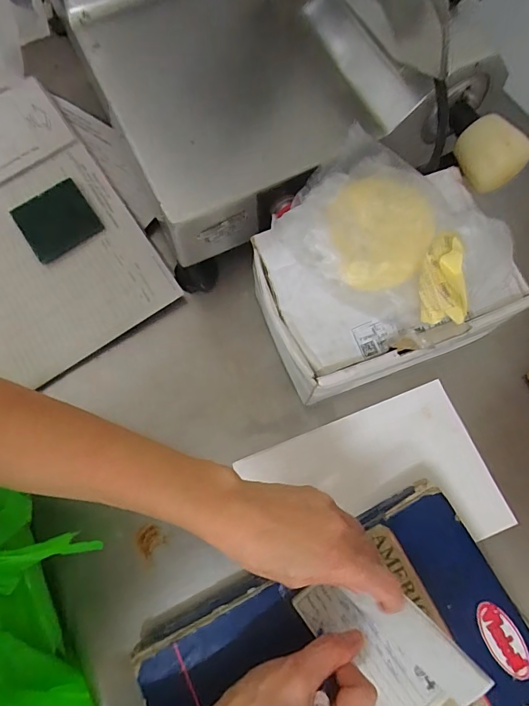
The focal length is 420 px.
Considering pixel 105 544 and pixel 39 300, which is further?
pixel 39 300

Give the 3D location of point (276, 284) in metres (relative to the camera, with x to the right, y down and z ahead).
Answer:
(0.010, -0.057, 0.354)

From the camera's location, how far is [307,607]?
32.1 centimetres

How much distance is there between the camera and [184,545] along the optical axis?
1.205 feet

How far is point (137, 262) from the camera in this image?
43.9 centimetres

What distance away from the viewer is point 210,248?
395 mm

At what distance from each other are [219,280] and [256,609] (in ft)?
1.00

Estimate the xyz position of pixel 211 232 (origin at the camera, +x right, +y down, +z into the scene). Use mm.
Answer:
(-48, -108, 377)

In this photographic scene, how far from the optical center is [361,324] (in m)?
0.34

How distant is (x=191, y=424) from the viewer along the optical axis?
0.41 meters

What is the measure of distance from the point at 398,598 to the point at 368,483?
115 millimetres

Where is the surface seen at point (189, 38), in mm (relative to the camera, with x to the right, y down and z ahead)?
(-90, -376, 501)

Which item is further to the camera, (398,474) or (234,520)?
(398,474)

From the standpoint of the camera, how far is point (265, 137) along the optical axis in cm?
70.9

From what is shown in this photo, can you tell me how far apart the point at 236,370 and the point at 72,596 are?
0.829ft

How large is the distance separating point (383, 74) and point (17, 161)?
1.329ft

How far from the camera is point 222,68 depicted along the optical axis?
56.7cm

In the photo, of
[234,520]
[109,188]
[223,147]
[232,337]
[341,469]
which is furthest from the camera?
[223,147]

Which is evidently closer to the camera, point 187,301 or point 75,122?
point 187,301

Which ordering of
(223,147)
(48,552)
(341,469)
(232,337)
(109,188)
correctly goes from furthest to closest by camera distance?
1. (223,147)
2. (109,188)
3. (232,337)
4. (341,469)
5. (48,552)

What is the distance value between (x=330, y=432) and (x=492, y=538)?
162 mm

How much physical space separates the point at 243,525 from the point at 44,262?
345 millimetres

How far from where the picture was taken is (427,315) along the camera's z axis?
1.031 ft
